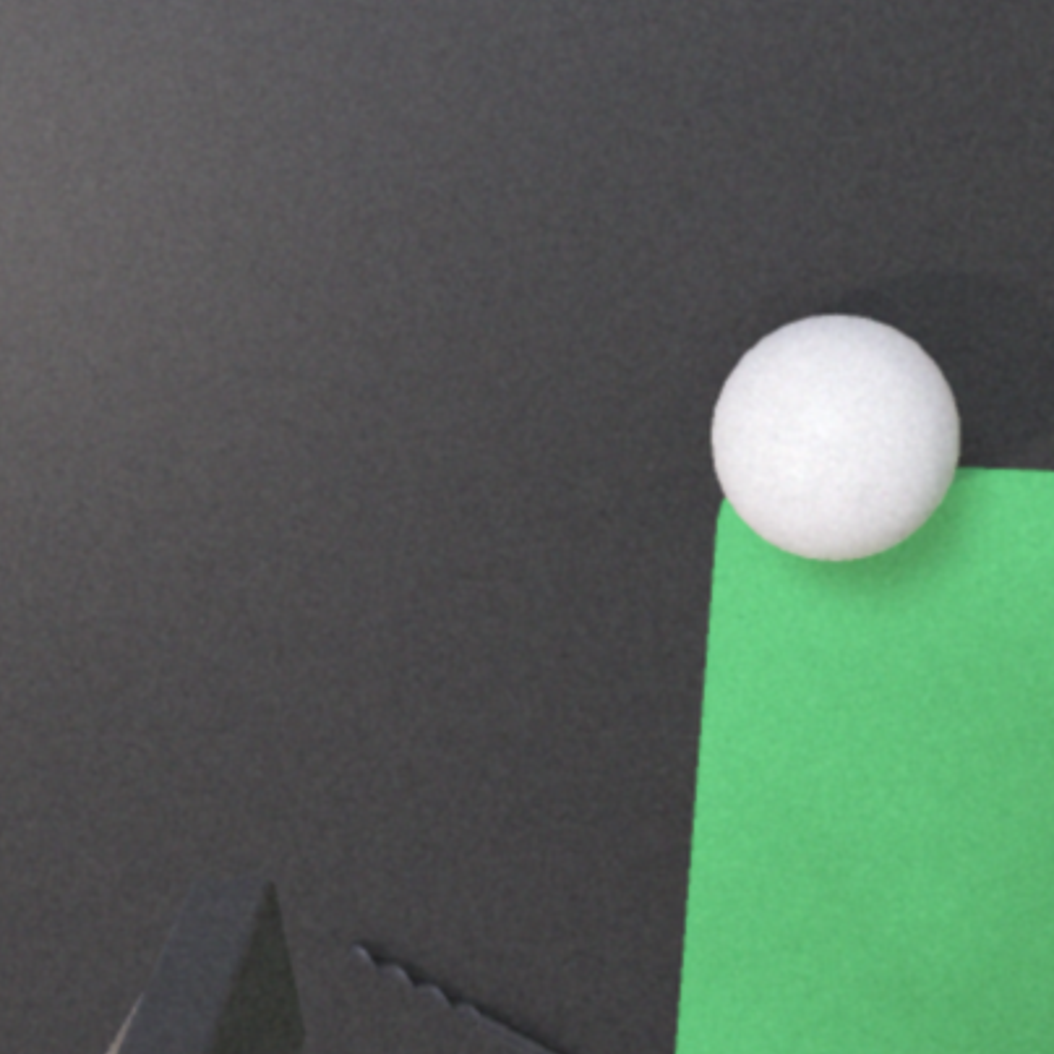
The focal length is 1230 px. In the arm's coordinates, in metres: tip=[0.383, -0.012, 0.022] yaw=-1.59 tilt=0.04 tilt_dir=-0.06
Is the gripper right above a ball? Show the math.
Ball: at (836, 436)
Going straight down, the gripper lands at: (814, 492)
Error right in the image ≈ 0.004 m
Error up in the image ≈ 0.009 m
Image right, in the arm's axes = (cos(yaw), sin(yaw)) = (cos(-1.59), sin(-1.59)) = (-0.019, -1.000)
Image up, in the arm's axes = (-sin(yaw), cos(yaw)) = (1.000, -0.019)
Move = error right × image right + error up × image up = 0.004 × (-0.019, -1.000) + 0.009 × (1.000, -0.019) = (0.009, -0.004) m
New position = tip + move = (0.383, -0.012) + (0.009, -0.004) = (0.392, -0.016) m
Distance to move = √(0.009² + (-0.004)²) = 0.010 m
Lined up (within 0.02 m)? 0.010 < 0.02, so yes
